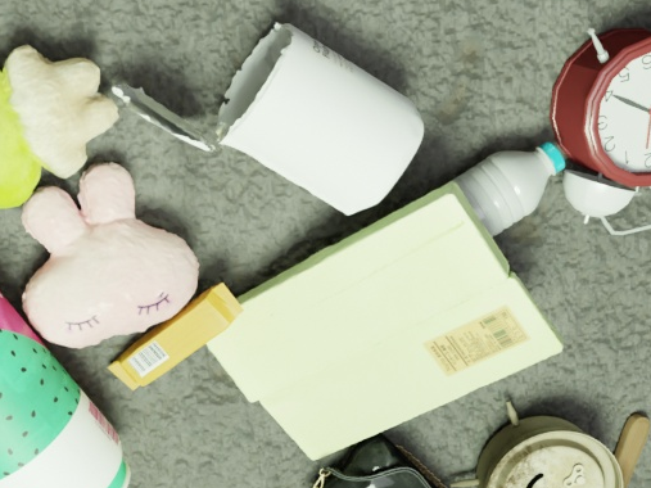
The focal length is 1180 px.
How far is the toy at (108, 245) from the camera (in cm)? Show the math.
Edges: (100, 162), (100, 344)
True size ≈ 10.9 cm
Size in pixels = 344 - 162 = 182 px
Depth = focal length * true size / size in pixels = 1180 * 10.9 / 182 = 70.7 cm
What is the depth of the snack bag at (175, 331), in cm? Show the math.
Edges: (118, 379), (234, 296)
True size ≈ 8.8 cm
Size in pixels = sqrt((234 - 118)^2 + (379 - 296)^2) = 143 px
Depth = focal length * true size / size in pixels = 1180 * 8.8 / 143 = 72.6 cm
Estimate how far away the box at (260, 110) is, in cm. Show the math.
Edges: (117, 82), (370, 208)
True size ≈ 16.1 cm
Size in pixels = sqrt((370 - 117)^2 + (208 - 82)^2) = 283 px
Depth = focal length * true size / size in pixels = 1180 * 16.1 / 283 = 67.1 cm
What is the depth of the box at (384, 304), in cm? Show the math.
Edges: (247, 400), (508, 263)
True size ≈ 18.2 cm
Size in pixels = sqrt((508 - 247)^2 + (400 - 263)^2) = 295 px
Depth = focal length * true size / size in pixels = 1180 * 18.2 / 295 = 72.8 cm
